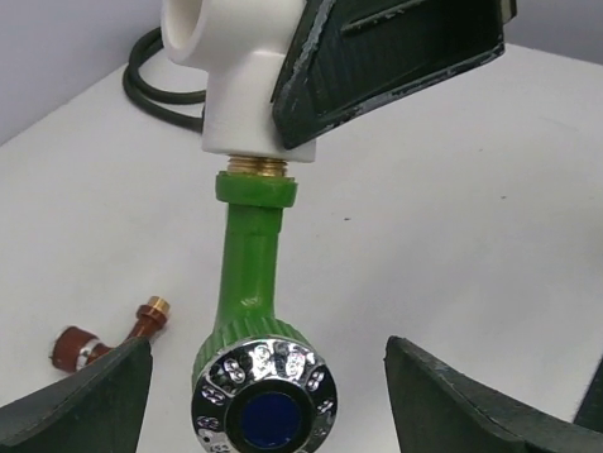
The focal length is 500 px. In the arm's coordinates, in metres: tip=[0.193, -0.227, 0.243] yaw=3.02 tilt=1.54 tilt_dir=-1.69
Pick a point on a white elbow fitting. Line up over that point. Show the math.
White elbow fitting: pixel (229, 29)
Spot straight below the gripper: (267, 348)
Offset right in the image: about -0.002 m
Offset up in the image: about 0.060 m
Image right, in the arm's axes = (cos(yaw), sin(yaw)) = (cos(3.02), sin(3.02)) = (-0.993, 0.121)
Image up, in the arm's axes = (-sin(yaw), cos(yaw)) = (-0.121, -0.993)
Move = offset right * image right + offset up * image up = -0.002 * (-0.993, 0.121) + 0.060 * (-0.121, -0.993) = (-0.005, -0.060) m
Target = tip + move = (0.193, -0.227) + (-0.005, -0.060) = (0.188, -0.287) m
Length of the move = sqrt((-0.005)^2 + (-0.060)^2) = 0.060 m
Already lined up (within 0.02 m)? 0.060 >= 0.02, so no
